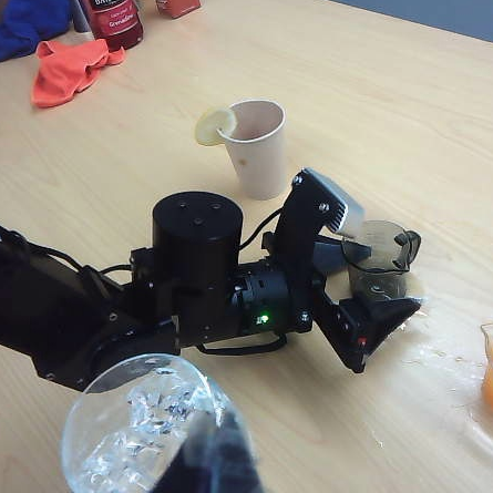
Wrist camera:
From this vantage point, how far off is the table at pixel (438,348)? roughly 41.7 centimetres
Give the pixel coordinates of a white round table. not visible
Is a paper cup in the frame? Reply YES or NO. YES
